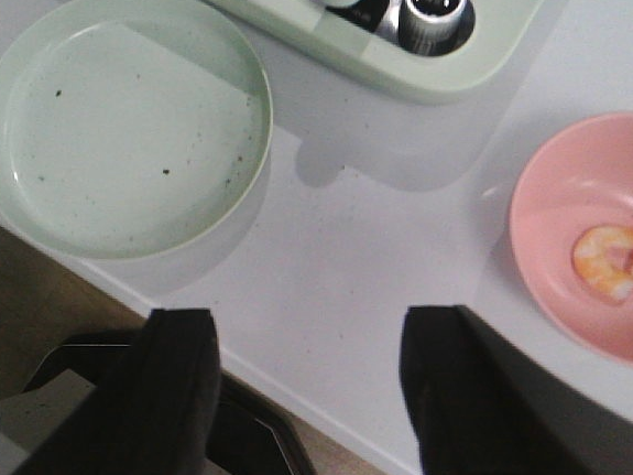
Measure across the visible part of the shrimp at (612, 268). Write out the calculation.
Real span: about 4.3 cm
Edges: (612, 225), (612, 299)
Apparent span = 299 - 225 = 74 px
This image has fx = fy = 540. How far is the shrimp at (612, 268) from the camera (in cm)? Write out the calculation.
Distance = focal length * real span / apparent span = 540 * 4.3 / 74 = 31.4 cm
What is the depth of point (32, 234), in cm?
32.3
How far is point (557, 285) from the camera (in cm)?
31.4
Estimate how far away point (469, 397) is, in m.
0.084
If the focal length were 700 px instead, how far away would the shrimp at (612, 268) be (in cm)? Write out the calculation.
Distance = focal length * real span / apparent span = 700 * 4.3 / 74 = 40.7 cm
